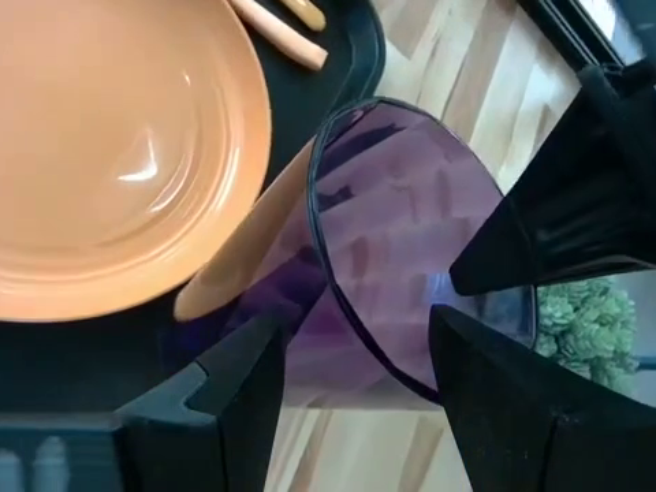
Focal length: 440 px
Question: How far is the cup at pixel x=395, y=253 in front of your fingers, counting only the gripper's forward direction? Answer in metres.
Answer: 0.059 m

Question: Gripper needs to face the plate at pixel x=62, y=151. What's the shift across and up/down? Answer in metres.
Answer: 0.164 m to the left and 0.022 m up

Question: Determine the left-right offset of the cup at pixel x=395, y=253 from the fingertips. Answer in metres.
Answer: 0.017 m to the right

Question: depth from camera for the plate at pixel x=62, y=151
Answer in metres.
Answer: 0.258 m

